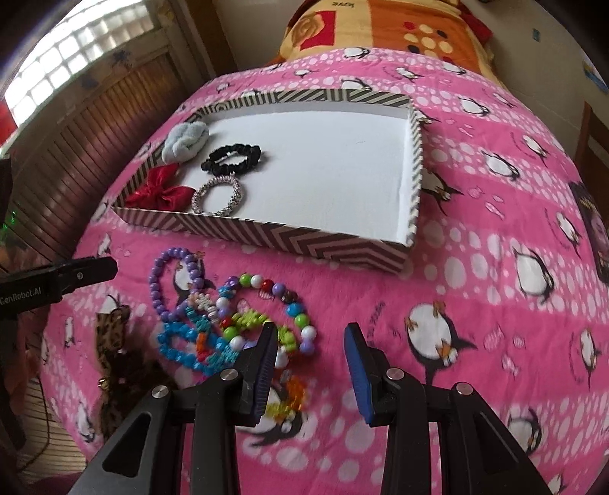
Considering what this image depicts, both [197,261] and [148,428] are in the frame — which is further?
[197,261]

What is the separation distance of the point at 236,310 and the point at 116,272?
0.352ft

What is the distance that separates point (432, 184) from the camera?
18.3 centimetres

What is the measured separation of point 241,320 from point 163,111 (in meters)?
0.701

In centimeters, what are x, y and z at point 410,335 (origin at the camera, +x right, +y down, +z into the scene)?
(6.5, 4.1, 13.3)

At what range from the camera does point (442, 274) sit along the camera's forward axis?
0.480 ft

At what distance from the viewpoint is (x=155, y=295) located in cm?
17.5

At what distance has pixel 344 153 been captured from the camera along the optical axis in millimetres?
215

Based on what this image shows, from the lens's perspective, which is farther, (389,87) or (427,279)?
(389,87)

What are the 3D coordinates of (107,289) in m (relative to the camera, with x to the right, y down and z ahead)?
(-0.229, 0.023, 0.197)

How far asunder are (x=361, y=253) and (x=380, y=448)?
0.121 m

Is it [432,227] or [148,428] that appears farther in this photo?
[432,227]

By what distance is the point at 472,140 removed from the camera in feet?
0.676

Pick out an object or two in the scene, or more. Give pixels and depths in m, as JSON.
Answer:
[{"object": "pink penguin-print bed blanket", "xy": [476, 229], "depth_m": 0.157}, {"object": "striped tray", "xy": [267, 232], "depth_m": 0.153}]

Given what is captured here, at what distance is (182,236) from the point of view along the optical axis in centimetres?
20.5

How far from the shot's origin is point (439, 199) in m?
0.175

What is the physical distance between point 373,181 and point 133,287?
253mm

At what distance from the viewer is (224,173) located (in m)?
0.220
